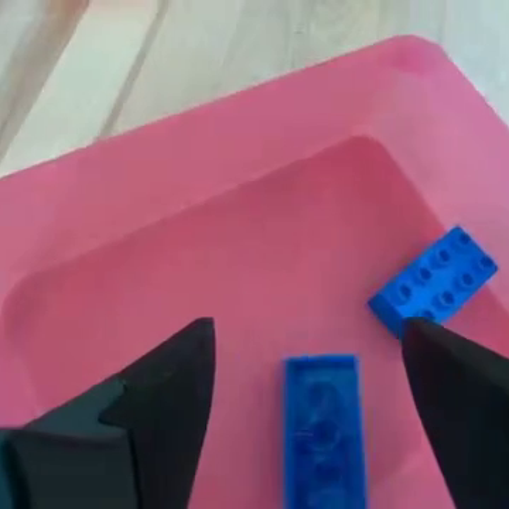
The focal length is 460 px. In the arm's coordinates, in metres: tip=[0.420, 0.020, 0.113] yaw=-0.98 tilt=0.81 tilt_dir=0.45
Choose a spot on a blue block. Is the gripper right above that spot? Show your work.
Blue block: at (324, 429)
Going straight down, the gripper lands at: (251, 402)
Offset right in the picture ≈ 0.029 m
Offset up in the picture ≈ -0.014 m
Picture right, in the arm's axes = (cos(yaw), sin(yaw)) = (cos(-0.98), sin(-0.98)) = (0.557, -0.830)
Picture up, in the arm's axes = (-sin(yaw), cos(yaw)) = (0.830, 0.557)
Move = offset right · picture right + offset up · picture up = 0.029 · (0.557, -0.830) + (-0.014) · (0.830, 0.557) = (0.005, -0.032) m
Target = tip + move = (0.420, 0.020) + (0.005, -0.032) = (0.425, -0.012) m
Distance to move = √(0.005² + (-0.032)²) = 0.032 m
Lined up (within 0.02 m)? 0.032 ≥ 0.02, so no
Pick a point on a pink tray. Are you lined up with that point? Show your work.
Pink tray: at (245, 212)
Going straight down, the gripper lands at: (251, 402)
Offset right in the picture ≈ -0.006 m
Offset up in the picture ≈ 0.098 m
Picture right, in the arm's axes = (cos(yaw), sin(yaw)) = (cos(-0.98), sin(-0.98)) = (0.557, -0.830)
Picture up, in the arm's axes = (-sin(yaw), cos(yaw)) = (0.830, 0.557)
Move = offset right · picture right + offset up · picture up = -0.006 · (0.557, -0.830) + 0.098 · (0.830, 0.557) = (0.078, 0.060) m
Target = tip + move = (0.420, 0.020) + (0.078, 0.060) = (0.498, 0.080) m
Distance to move = √(0.078² + 0.060²) = 0.098 m
Lined up (within 0.02 m)? 0.098 ≥ 0.02, so no
